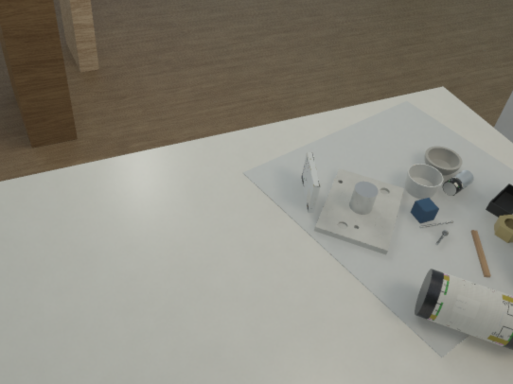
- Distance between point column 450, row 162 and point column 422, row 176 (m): 0.07
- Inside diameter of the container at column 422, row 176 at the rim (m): 0.05
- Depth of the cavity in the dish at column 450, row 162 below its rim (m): 0.02
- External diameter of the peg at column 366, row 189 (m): 0.04
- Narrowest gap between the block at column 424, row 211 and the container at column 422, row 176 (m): 0.02
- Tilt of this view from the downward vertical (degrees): 48
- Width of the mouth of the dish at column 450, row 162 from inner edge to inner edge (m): 0.05
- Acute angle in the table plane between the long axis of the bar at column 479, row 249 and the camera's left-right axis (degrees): 86
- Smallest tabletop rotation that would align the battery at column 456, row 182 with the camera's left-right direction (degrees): 41
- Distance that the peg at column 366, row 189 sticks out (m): 0.04
